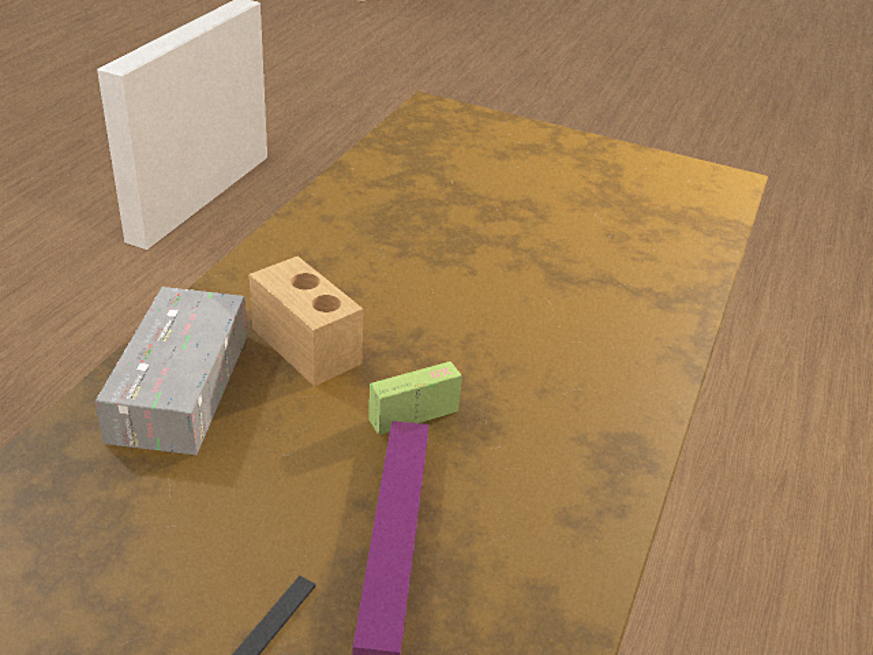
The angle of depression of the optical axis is 37°.
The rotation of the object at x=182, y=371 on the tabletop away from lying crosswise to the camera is 84°.
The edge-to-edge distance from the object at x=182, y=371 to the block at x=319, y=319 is 1 centimeter.
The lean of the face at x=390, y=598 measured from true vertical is 90°.
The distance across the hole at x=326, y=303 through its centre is 3 centimeters.
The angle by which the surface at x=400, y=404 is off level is 90°.
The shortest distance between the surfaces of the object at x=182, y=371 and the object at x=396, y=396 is 14 centimeters.
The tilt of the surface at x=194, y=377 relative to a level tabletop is 0°.
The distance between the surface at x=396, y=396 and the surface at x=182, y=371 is 19 centimeters.
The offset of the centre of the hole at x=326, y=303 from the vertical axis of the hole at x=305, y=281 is 4 centimeters.
